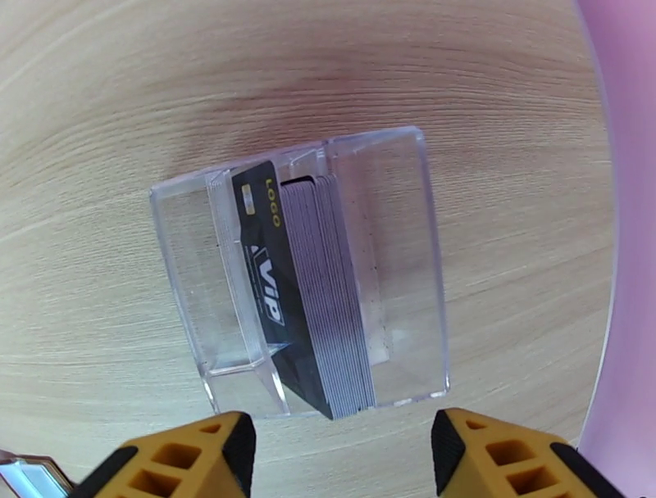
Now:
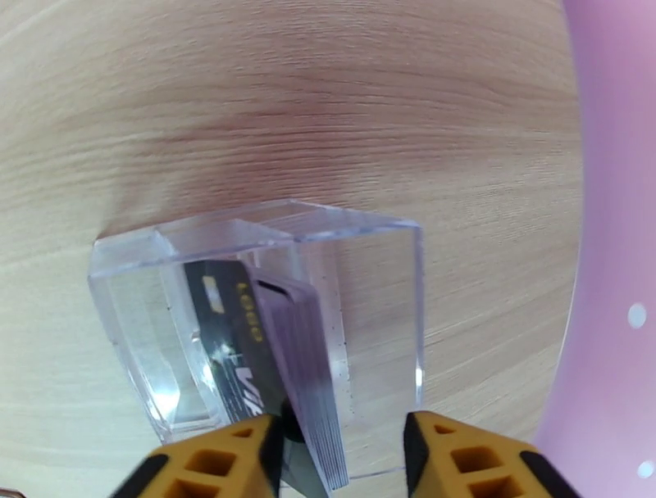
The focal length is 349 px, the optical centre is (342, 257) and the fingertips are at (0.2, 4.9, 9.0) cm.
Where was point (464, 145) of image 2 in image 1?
[492, 106]
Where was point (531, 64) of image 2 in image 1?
[545, 40]
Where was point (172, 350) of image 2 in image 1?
[219, 286]
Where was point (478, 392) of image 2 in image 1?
[529, 354]
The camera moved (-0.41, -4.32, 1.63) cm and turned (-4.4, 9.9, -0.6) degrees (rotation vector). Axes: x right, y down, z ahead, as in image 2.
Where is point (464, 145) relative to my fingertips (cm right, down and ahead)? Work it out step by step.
Same point in image 1: (492, 106)
Lens distortion: too large to triangulate
Estimated depth ≈ 16.2 cm
Right of the camera ≈ 6.2 cm
Down from the camera ≈ -5.7 cm
Offset = (right, down, depth) − fingertips = (6.2, -5.7, 16.2) − (0.2, 4.9, 9.0) = (6.0, -10.6, 7.2) cm
Between the fingers? no
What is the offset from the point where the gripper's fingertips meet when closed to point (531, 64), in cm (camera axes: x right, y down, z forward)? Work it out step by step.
Same point in image 1: (545, 40)
Lens distortion: too large to triangulate
Estimated depth ≈ 16.3 cm
Right of the camera ≈ 11.8 cm
Down from the camera ≈ -12.0 cm
Offset = (right, down, depth) − fingertips = (11.8, -12.0, 16.3) − (0.2, 4.9, 9.0) = (11.6, -16.9, 7.3) cm
Between the fingers? no
